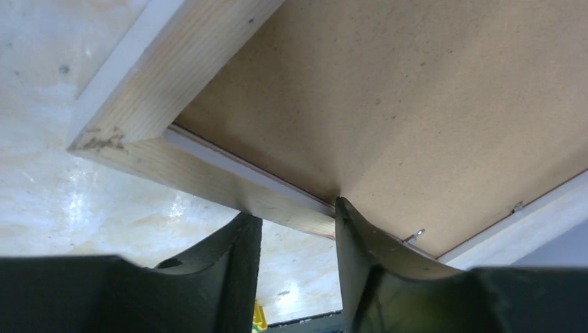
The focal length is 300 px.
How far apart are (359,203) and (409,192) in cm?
3.5

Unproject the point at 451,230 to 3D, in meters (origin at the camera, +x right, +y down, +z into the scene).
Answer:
(0.134, 0.057, 0.263)

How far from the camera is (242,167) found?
0.12 metres

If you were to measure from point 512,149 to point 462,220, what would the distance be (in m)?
0.09

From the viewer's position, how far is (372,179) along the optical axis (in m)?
0.16

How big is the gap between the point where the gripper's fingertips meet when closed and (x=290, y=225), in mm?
12

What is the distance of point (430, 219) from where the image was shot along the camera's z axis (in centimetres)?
22.9

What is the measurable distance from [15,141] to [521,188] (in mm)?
311

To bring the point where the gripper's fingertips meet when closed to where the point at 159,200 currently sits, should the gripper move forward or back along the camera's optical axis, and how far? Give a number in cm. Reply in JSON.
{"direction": "back", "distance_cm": 2.6}

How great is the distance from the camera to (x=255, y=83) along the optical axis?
3.73 inches

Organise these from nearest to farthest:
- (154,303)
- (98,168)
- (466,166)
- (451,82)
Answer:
(154,303), (98,168), (451,82), (466,166)

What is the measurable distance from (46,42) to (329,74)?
77 millimetres

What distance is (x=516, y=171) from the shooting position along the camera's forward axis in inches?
8.51

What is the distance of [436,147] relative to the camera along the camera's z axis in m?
0.16

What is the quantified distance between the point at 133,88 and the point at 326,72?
2.29 inches

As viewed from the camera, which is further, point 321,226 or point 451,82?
point 321,226

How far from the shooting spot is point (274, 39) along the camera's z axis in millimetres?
86

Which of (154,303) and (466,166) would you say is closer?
(154,303)

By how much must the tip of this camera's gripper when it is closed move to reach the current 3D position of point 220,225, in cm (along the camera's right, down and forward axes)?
(-4.0, 1.1, 0.3)

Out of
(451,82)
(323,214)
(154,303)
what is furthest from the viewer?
(323,214)

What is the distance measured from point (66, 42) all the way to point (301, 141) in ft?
0.26

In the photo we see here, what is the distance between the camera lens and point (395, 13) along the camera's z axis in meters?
0.09

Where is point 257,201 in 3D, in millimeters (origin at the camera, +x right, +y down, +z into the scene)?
(-18, 15, 128)

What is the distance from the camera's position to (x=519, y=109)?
6.16 inches

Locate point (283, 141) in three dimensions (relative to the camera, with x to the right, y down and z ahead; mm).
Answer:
(-6, -10, 118)

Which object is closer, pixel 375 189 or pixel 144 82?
pixel 144 82

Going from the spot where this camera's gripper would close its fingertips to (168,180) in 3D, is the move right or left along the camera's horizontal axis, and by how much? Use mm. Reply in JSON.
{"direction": "left", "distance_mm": 45}
